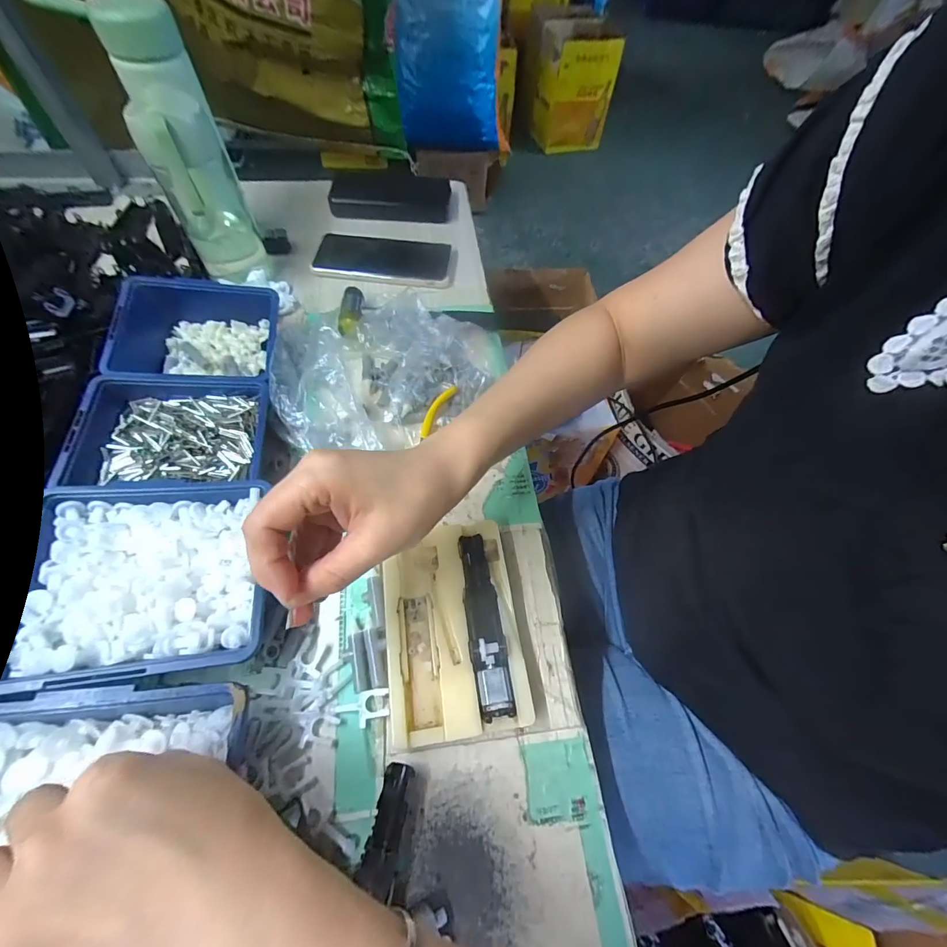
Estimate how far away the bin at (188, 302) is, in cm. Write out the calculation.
Edges: (110, 327), (276, 333)
True size ≈ 15.3 cm
Size in pixels = sqrt((276 - 110)^2 + (333 - 327)^2) = 166 px
Focal length ≈ 400 px
Depth = focal length * true size / size in pixels = 400 * 15.3 / 166 = 36.9 cm
